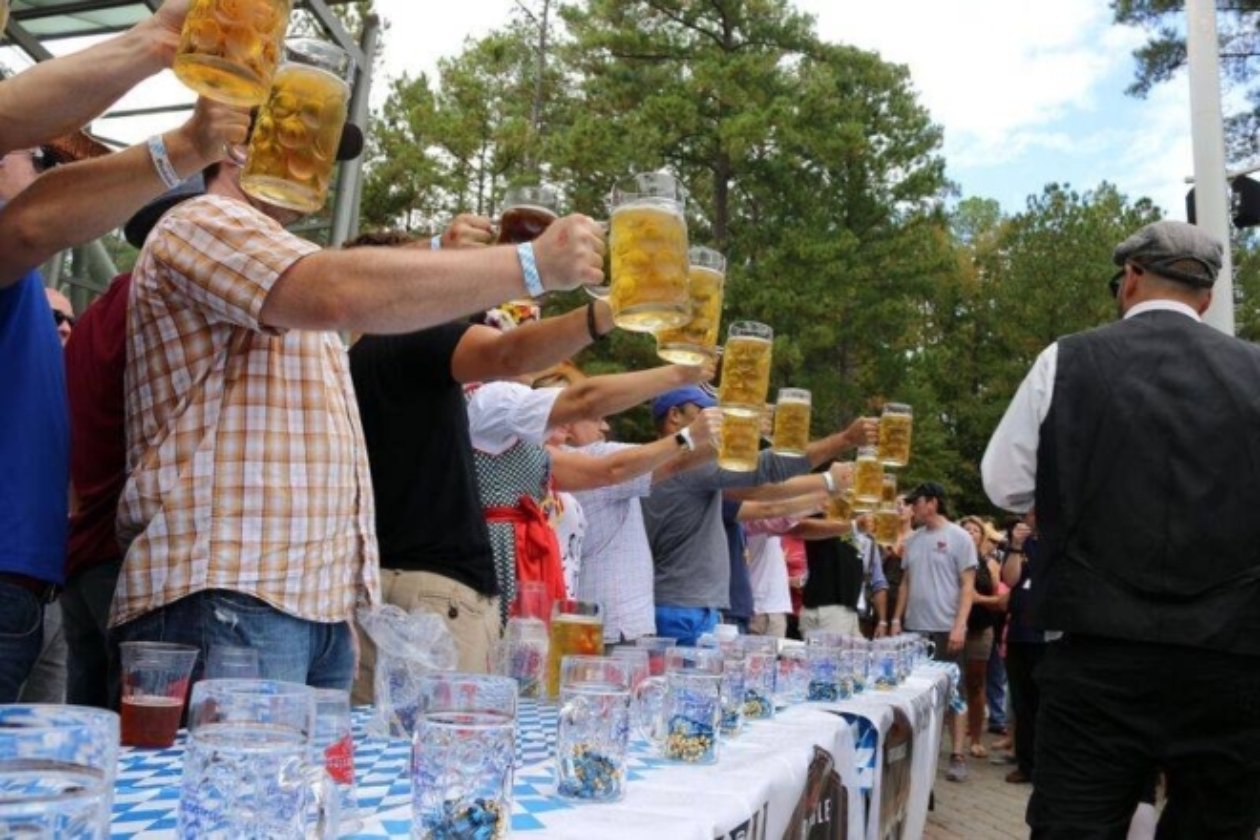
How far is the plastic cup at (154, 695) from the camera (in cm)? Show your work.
Endpoints: (158, 642), (158, 748)
Actual span ~ 14.8 cm
Span in the image = 748 - 642 = 106 px
Focal length ~ 1040 px
Depth = focal length * actual span / span in the image = 1040 * 14.8 / 106 = 145.2 cm
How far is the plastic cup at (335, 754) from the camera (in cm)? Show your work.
Endpoints: (328, 689), (344, 835)
Actual span ~ 16.9 cm
Span in the image = sqrt((344 - 328)**2 + (835 - 689)**2) = 147 px
Depth = focal length * actual span / span in the image = 1040 * 16.9 / 147 = 119.6 cm
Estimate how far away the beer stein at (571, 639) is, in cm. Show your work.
Endpoints: (564, 599), (558, 697)
Actual span ~ 20.4 cm
Span in the image = sqrt((564 - 558)**2 + (697 - 599)**2) = 98 px
Depth = focal length * actual span / span in the image = 1040 * 20.4 / 98 = 216.5 cm
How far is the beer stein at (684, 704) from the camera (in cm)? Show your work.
Endpoints: (679, 646), (679, 762)
Actual span ~ 19.4 cm
Span in the image = 762 - 646 = 116 px
Depth = focal length * actual span / span in the image = 1040 * 19.4 / 116 = 173.9 cm
